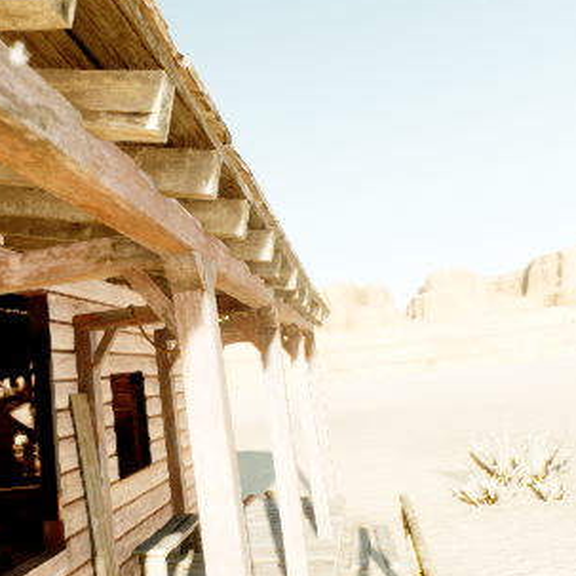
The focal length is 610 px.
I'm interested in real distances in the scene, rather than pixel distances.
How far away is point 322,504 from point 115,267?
553 cm

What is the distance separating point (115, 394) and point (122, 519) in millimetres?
4582

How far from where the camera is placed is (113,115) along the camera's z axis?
1.66 m

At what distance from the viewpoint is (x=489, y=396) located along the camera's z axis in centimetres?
3572

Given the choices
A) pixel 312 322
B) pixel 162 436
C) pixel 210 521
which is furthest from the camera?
pixel 312 322

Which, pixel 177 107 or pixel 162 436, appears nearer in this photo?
pixel 177 107

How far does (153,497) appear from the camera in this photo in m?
7.20

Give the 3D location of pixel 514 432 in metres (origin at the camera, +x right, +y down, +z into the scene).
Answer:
(6.44, 4.23, 19.30)

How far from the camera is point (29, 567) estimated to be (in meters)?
4.51

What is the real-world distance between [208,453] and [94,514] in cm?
299

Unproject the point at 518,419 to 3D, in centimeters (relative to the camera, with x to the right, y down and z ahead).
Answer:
(773, 453, 2279)

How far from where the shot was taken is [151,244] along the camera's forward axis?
2.60 m

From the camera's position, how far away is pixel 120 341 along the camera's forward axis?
688 cm

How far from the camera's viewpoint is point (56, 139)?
4.86ft

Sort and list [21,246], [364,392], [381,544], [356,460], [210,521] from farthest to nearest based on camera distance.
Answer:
[364,392], [356,460], [381,544], [21,246], [210,521]

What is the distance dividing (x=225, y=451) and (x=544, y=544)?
22.3 ft

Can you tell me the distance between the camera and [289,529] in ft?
17.4

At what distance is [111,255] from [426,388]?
51425 millimetres

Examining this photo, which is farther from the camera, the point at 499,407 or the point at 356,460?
the point at 499,407

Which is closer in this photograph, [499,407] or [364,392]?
[499,407]

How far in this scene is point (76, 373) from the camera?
564 centimetres

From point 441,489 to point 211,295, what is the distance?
1023 centimetres

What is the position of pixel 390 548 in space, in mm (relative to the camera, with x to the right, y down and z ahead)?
(1253, 3381, 8297)
